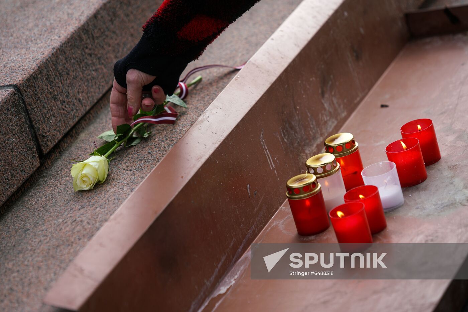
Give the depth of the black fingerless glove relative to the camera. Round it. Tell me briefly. About 1.3 m.
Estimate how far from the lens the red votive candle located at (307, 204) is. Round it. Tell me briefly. It's 1.2 m away.
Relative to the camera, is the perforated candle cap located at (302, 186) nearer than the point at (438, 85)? yes
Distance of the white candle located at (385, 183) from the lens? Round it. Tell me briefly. 1.2 m.
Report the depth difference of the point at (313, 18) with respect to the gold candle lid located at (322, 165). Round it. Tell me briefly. By about 0.4 m.
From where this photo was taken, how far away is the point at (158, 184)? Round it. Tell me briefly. It's roughly 1.2 m from the lens.
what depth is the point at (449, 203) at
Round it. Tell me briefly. Depth: 1.2 m.
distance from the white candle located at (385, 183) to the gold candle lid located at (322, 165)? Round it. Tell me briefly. About 0.1 m, straight-line.
